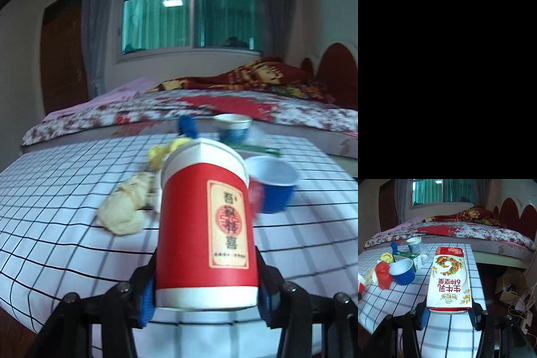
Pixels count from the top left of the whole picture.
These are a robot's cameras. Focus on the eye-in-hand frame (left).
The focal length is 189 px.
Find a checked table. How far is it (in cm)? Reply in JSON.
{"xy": [57, 226], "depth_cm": 22.0}
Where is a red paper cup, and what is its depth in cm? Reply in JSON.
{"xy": [205, 226], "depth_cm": 6.9}
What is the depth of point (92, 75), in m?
1.416
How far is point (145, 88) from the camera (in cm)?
121.3
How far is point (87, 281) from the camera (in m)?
0.159
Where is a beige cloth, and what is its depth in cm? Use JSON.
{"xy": [127, 205], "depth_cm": 22.4}
